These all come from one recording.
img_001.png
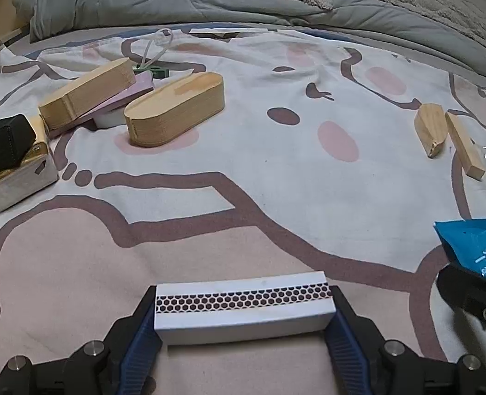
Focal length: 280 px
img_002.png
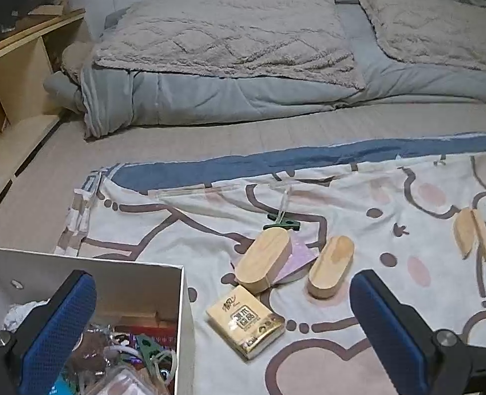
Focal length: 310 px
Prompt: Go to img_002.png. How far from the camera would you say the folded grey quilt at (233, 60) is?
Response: Estimated at 69.4 centimeters.

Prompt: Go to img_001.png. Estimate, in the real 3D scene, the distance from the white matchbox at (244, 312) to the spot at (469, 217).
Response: Approximately 16.3 centimeters.

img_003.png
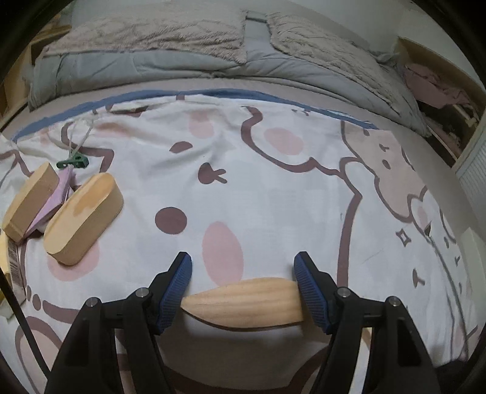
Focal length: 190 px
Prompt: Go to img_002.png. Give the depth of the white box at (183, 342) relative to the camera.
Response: Depth: 22.3 centimeters.

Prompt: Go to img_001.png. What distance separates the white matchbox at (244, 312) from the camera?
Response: Roughly 9.3 centimeters from the viewpoint.

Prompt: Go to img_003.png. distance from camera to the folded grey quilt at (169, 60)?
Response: Looks like 35.7 centimeters.

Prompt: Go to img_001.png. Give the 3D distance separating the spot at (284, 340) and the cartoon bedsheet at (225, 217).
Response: Around 6.4 centimeters, point to point.

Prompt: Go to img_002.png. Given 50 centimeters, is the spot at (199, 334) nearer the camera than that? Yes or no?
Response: Yes.

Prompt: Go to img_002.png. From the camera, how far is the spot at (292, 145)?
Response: Looks like 62.1 centimeters.

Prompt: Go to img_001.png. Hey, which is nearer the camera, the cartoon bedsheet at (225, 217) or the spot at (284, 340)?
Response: I'd say the spot at (284, 340).

